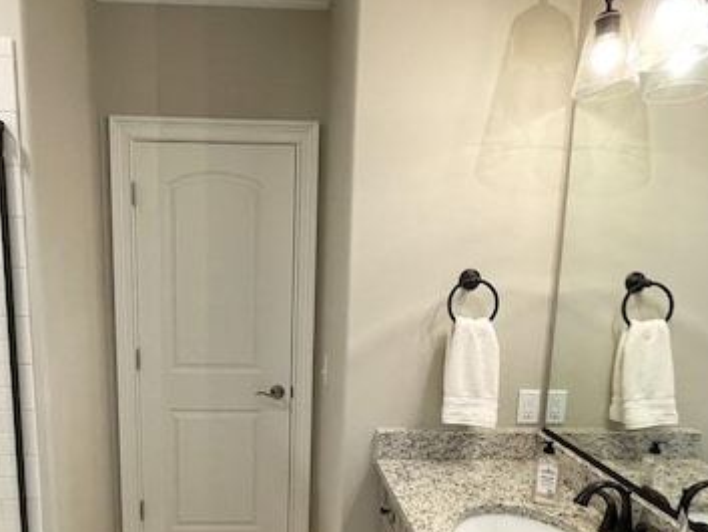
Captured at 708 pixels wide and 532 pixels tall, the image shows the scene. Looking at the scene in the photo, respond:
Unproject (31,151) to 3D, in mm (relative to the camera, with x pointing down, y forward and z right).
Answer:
(-356, 1680, -1023)

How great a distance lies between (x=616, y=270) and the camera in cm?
172

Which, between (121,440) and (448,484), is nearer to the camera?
(448,484)

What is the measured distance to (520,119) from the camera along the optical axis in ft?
6.22

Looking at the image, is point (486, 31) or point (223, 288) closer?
point (486, 31)

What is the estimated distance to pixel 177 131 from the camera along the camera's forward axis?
2.47 m

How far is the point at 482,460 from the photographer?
187cm

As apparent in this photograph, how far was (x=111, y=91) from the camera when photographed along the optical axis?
2.41m

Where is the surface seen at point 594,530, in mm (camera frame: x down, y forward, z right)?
(709, 1469, 630)

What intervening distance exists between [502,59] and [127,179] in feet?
5.21

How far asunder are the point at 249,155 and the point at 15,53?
105cm

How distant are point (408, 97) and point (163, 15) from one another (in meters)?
1.30

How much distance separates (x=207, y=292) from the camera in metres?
2.52

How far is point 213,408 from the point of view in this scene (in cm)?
255

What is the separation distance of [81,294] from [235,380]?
82 cm

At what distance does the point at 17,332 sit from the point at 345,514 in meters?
1.27

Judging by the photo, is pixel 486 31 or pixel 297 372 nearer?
pixel 486 31

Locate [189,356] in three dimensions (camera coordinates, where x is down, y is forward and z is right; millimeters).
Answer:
(438, 2526, -795)

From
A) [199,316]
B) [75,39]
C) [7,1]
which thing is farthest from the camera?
[199,316]

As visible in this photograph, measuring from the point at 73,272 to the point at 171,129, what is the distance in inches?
31.6

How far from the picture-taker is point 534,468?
6.01ft

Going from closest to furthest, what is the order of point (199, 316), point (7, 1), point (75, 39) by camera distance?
point (7, 1), point (75, 39), point (199, 316)

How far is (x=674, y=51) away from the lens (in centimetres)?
153
